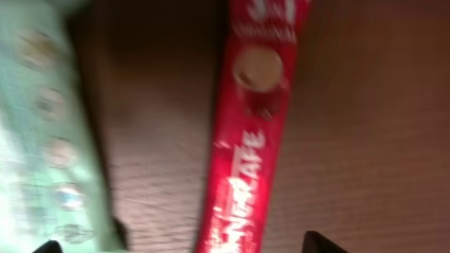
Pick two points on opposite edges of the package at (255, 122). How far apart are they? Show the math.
Physical span ≈ 2.8 cm
Edge pixels: (216, 115), (282, 128)
Apparent span = sqrt((282 - 216)^2 + (128 - 115)^2) = 67 px
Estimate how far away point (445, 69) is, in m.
0.147
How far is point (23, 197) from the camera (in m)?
0.136
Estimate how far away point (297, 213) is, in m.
0.162
